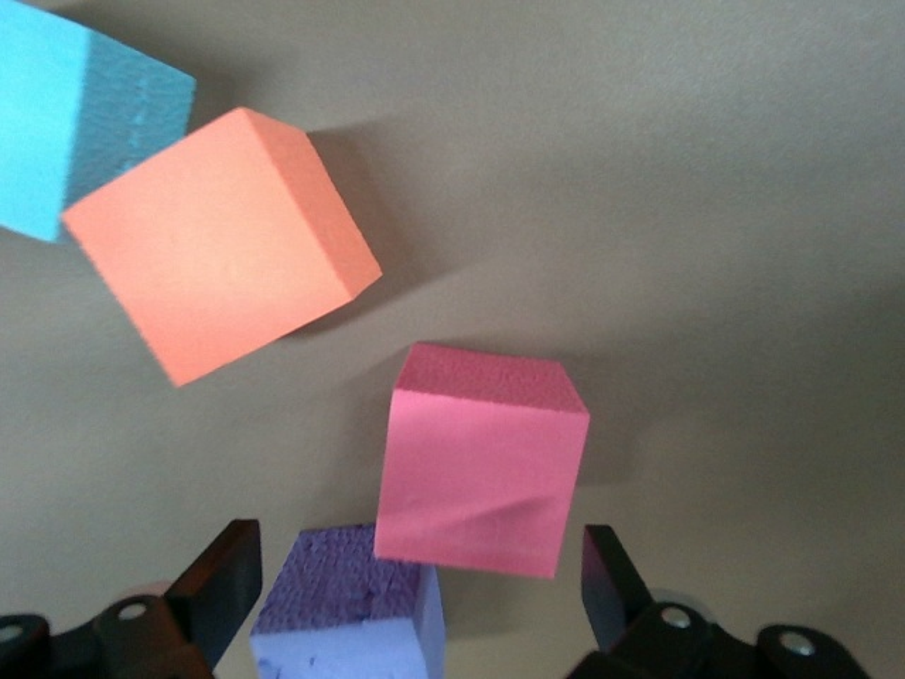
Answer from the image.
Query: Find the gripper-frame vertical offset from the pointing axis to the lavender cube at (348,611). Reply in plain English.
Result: Nudge it 3.3 cm down.
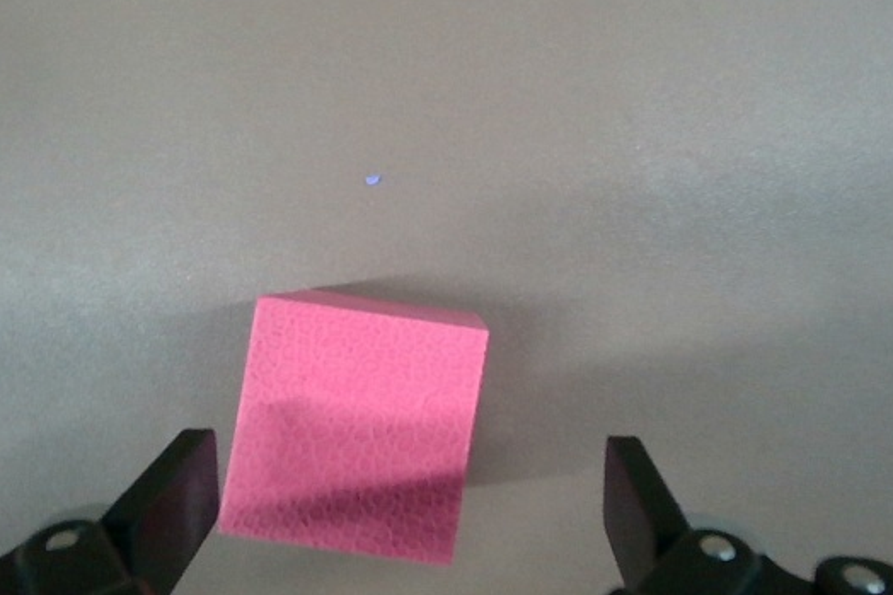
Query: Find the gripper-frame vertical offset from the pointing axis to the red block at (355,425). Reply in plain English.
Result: Nudge it 1.1 cm up.
